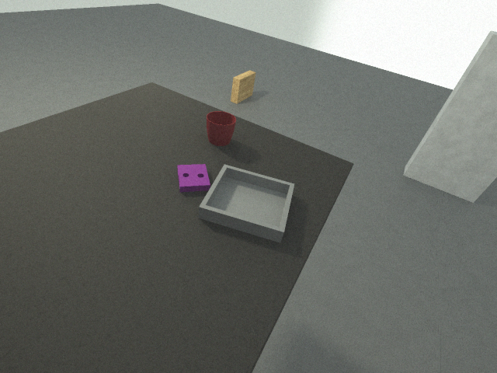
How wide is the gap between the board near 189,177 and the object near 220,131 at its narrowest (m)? 0.089 m
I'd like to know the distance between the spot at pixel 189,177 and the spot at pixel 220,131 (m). 0.143 m
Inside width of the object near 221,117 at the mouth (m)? 0.063 m
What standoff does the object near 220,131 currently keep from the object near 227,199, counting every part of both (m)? 0.098 m
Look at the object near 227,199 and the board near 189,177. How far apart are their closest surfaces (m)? 0.007 m
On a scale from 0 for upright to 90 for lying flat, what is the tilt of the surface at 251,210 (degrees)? 90°
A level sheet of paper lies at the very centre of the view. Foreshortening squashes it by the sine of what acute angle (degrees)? 40°
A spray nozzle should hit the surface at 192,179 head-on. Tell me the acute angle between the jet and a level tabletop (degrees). 89°
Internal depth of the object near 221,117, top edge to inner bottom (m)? 0.053 m
